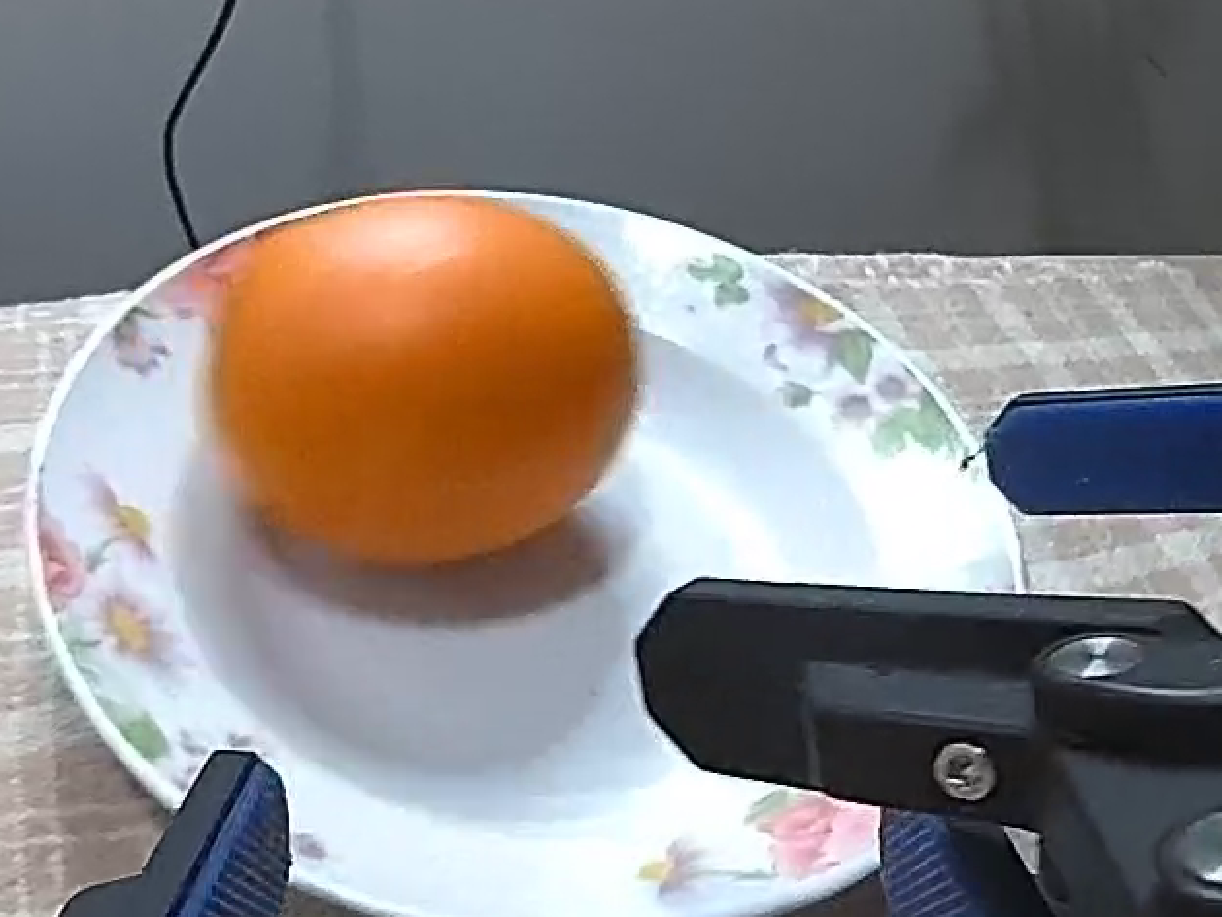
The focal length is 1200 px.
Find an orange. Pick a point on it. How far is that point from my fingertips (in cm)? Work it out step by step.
Where the fingertips would meet: at (583, 773), depth ≈ 13.1 cm
Orange: at (418, 370), depth ≈ 19.0 cm
Forward = object depth - fingertip depth = 19.0 - 13.1 = 5.9 cm
Right of the fingertips ≈ -2.6 cm
Down from the fingertips ≈ -5.0 cm
Total distance = √(forward² + right² + down²) = √(5.9² + (-2.6)² + (-5.0)²) = 8.2 cm
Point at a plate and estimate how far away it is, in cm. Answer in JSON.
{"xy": [484, 781], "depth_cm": 18.8}
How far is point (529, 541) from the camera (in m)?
0.232
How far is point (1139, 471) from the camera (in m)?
0.162
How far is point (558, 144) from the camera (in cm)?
49.3
